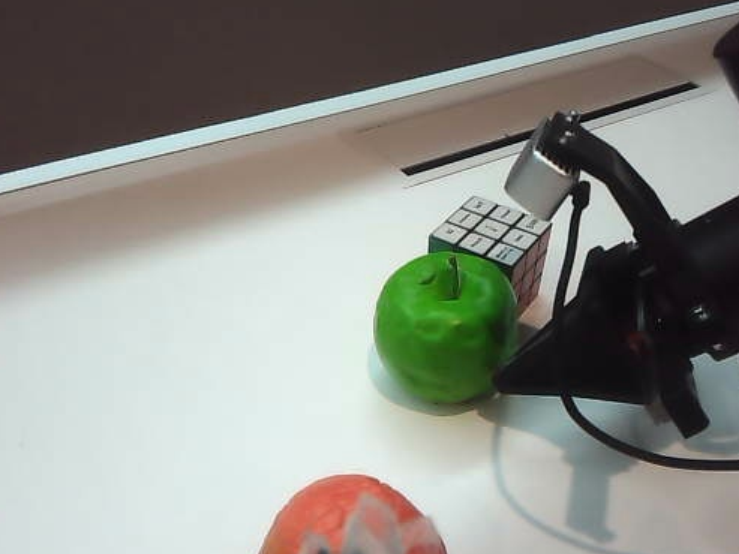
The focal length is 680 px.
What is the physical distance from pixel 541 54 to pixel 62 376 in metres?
0.623

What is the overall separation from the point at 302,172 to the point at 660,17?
0.519 meters

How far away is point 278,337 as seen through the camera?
425mm

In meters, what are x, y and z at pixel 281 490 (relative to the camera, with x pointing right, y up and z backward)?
(-0.044, -0.107, -0.337)

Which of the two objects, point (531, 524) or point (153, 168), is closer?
point (531, 524)

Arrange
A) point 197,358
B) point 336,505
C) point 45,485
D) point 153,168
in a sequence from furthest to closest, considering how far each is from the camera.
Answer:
point 153,168 > point 197,358 > point 45,485 > point 336,505

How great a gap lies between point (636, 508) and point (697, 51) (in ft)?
2.171

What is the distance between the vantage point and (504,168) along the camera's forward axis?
0.589 meters

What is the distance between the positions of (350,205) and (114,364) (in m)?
0.220

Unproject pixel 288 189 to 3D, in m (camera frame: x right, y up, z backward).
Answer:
(-0.066, 0.072, -0.565)

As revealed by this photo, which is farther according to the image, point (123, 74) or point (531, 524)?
point (123, 74)

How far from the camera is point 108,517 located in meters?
0.328

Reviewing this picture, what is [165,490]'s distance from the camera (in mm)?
339

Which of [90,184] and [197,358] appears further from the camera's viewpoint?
[90,184]

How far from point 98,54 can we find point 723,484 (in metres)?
0.502

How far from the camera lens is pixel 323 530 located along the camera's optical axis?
0.797 feet

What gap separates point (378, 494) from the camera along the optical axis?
25.4 cm

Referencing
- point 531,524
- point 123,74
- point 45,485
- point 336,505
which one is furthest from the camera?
point 123,74

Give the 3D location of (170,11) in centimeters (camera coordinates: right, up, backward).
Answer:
(-14.9, 19.9, -53.1)

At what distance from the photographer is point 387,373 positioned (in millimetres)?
398

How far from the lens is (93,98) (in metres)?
0.540

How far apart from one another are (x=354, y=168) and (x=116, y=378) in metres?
0.278

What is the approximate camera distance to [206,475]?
0.345 metres
